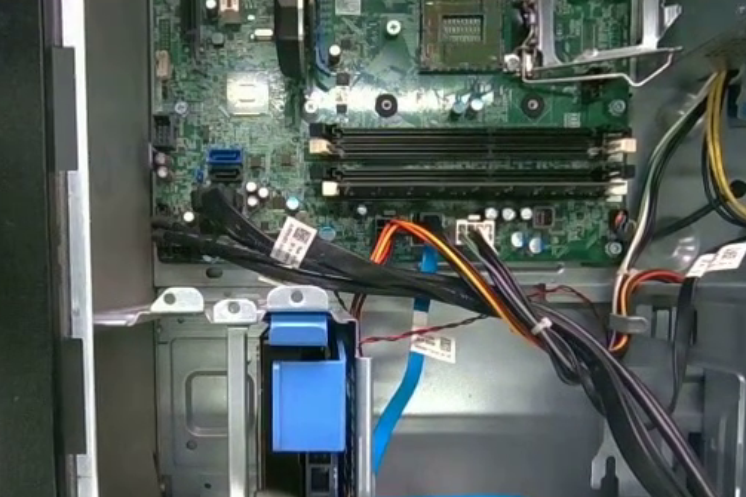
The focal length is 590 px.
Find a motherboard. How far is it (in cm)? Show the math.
Location: (352, 92)
Endpoints: (153, 110), (628, 110)
Size in pixels = 628 - 153 = 475 px
Actual size ≈ 24.3 cm
Depth = focal length · actual size / size in pixels = 590 · 24.3 / 475 = 30.2 cm
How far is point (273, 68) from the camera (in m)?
0.301
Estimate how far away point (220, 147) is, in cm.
30.3
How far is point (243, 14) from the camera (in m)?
0.299
